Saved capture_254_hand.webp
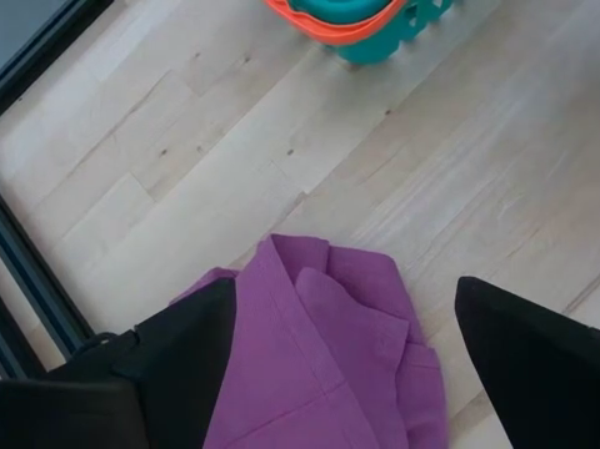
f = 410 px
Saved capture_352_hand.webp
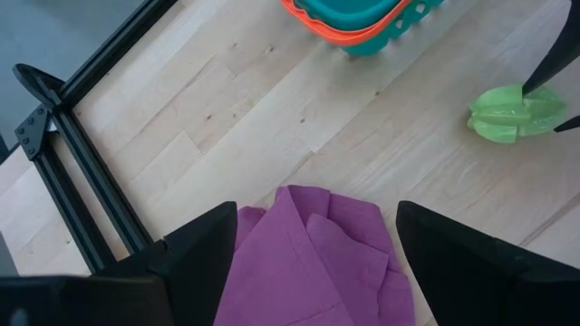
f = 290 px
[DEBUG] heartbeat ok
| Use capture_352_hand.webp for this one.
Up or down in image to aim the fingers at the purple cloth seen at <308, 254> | down |
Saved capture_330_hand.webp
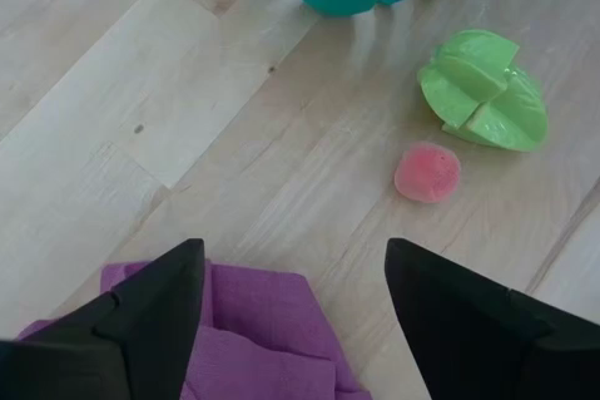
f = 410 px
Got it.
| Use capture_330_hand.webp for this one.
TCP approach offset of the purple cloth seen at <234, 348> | 3 cm |
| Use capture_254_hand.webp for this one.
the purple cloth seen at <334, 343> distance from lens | 24 cm |
